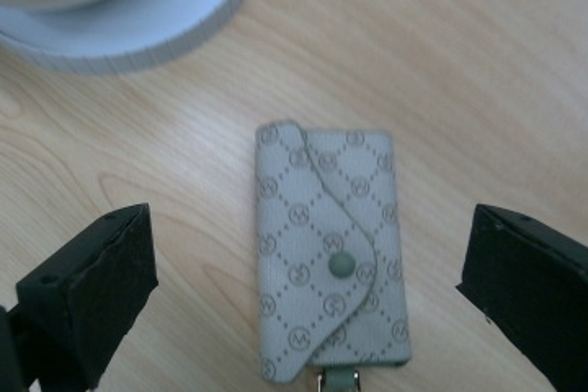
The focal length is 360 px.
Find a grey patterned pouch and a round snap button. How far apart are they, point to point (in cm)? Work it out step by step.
Grey patterned pouch: at (332, 301), depth ≈ 14.1 cm
Round snap button: at (342, 263), depth ≈ 14.4 cm
Gap across the image ≈ 1.5 cm
Depth gap = 14.4 − 14.1 = 0.3 cm
Total distance = √(gap across the image² + depth gap²) = √(1.5² + 0.3²) = 1.5 cm
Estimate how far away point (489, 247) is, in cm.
8.4
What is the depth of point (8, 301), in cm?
15.7
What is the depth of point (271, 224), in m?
0.149
